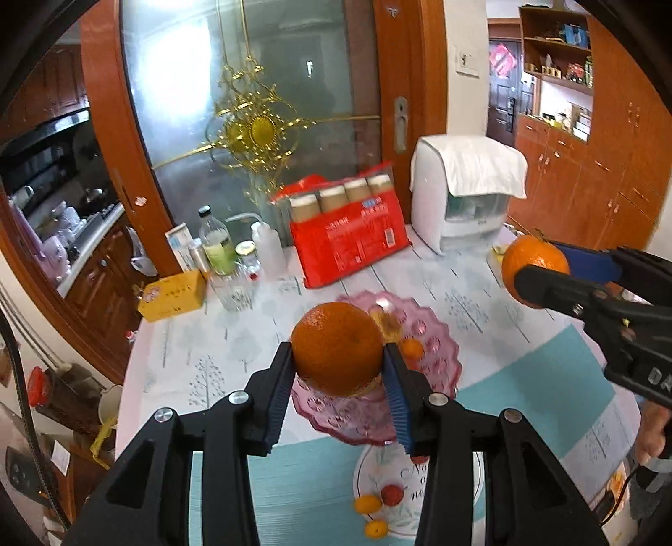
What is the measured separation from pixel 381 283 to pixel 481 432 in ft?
1.746

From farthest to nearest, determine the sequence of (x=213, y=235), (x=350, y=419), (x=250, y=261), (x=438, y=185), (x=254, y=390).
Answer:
(x=250, y=261)
(x=213, y=235)
(x=438, y=185)
(x=350, y=419)
(x=254, y=390)

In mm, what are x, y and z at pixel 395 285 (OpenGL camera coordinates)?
(139, -2, -581)

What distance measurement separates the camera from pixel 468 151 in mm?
462

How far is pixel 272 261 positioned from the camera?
61.7 centimetres

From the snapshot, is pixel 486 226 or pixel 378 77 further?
pixel 486 226

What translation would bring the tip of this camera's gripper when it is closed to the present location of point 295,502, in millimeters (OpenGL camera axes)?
(-57, -289, -148)

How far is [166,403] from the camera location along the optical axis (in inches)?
15.64

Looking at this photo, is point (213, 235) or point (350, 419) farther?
point (213, 235)

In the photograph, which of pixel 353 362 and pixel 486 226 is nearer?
pixel 353 362

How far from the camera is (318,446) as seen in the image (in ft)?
1.135

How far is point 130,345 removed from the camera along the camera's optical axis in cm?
120.1

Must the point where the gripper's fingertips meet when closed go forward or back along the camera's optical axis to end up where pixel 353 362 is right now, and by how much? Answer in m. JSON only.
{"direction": "back", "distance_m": 0.025}

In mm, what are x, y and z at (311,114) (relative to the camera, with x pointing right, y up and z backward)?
(-55, 414, -529)

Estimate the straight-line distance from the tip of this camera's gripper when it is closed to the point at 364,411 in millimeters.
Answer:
295

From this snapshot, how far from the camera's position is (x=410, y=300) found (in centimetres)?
45.4

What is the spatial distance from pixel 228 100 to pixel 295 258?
1.484 feet

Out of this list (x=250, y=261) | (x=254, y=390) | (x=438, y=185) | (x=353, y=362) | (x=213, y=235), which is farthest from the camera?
(x=250, y=261)

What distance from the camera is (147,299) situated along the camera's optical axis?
54.9cm

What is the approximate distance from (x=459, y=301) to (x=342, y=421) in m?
0.364

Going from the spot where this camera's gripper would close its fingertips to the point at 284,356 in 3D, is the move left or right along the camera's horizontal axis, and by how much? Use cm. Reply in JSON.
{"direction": "left", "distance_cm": 2.1}

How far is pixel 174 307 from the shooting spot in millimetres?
553

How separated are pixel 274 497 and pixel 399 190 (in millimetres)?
766

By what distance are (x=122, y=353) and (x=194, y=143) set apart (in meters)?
1.314

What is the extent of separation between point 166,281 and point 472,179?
2.609 feet

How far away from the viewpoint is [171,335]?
0.522 meters

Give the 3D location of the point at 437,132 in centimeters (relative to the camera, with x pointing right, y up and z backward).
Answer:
(28.1, 41.5, -57.5)
